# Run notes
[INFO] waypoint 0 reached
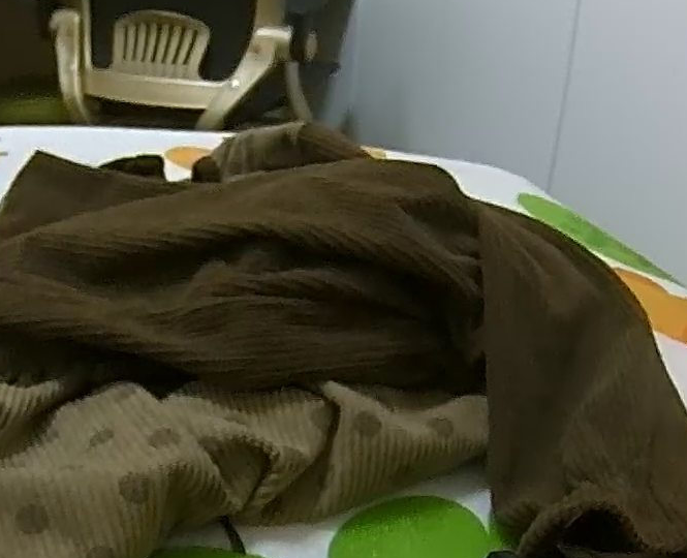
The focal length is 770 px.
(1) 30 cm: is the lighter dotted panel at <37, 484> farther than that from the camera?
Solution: no
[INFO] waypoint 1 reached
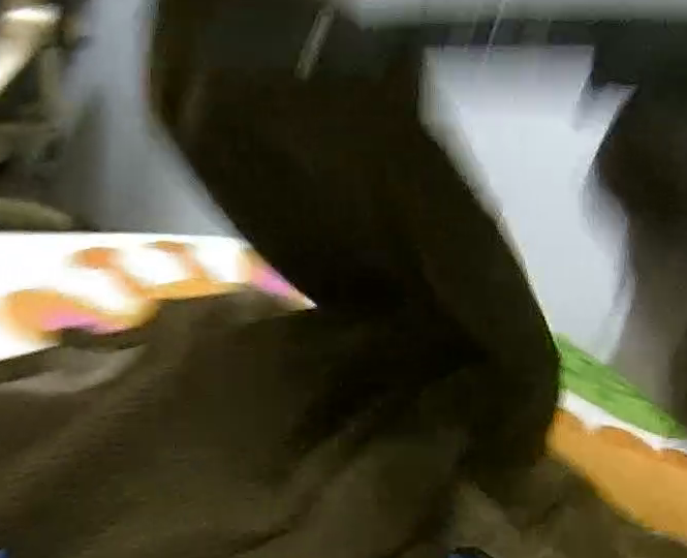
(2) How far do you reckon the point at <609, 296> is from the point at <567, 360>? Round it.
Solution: ~44 cm
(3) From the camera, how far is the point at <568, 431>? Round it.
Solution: ~37 cm
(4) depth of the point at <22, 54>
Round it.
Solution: ~99 cm
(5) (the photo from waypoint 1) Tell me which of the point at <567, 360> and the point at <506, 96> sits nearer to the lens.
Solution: the point at <567, 360>
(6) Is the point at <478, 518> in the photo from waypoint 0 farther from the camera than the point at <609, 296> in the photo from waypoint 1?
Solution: no
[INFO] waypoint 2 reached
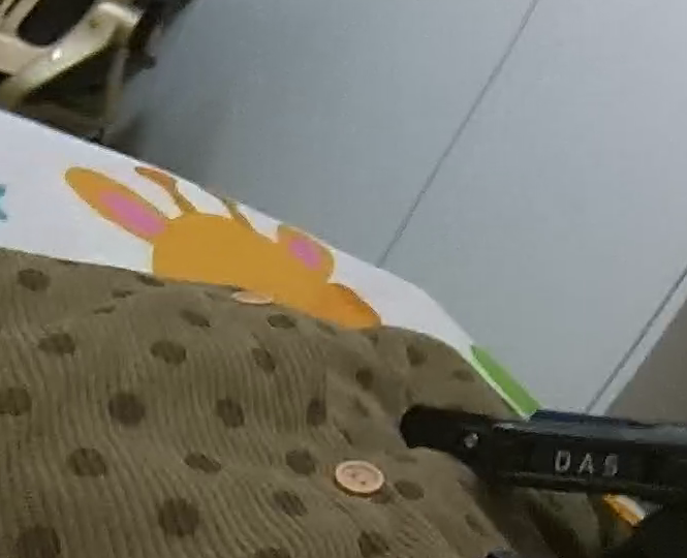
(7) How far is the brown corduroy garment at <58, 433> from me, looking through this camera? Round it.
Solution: ~16 cm
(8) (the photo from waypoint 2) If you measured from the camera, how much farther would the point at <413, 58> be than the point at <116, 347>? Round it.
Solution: ~95 cm
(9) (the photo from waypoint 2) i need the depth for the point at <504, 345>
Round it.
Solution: ~97 cm
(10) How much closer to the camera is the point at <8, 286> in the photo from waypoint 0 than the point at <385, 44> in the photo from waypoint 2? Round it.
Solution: 91 cm
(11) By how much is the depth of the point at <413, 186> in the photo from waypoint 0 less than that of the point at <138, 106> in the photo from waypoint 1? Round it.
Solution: 115 cm
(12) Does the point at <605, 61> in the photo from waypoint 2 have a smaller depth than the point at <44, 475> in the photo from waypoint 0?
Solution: no
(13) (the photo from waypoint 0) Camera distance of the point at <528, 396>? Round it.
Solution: ~27 cm
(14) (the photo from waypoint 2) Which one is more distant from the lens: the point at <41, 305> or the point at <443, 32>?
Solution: the point at <443, 32>
